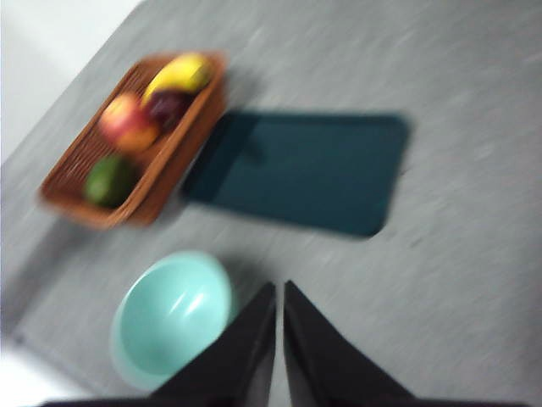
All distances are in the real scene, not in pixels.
The vector from pixel [95, 117] to pixel [457, 313] has a length of 0.523 m.
From the viewpoint of this photo, pixel [2, 110] is 0.729 m away.
The straight-line distance between pixel [2, 110] and pixel [426, 288] is 0.806 m.
The straight-line distance between pixel [240, 333] and pixel [297, 179] is 0.356 m.
From the viewpoint of this photo, pixel [95, 117] is 0.556 m away.
Checking pixel [240, 333] against pixel [457, 313], the farther from the camera turns out to be pixel [457, 313].
Along the camera's viewing axis, pixel [426, 288] is 0.327 m out.
Along the camera's viewing axis, pixel [297, 179] is 0.438 m out.
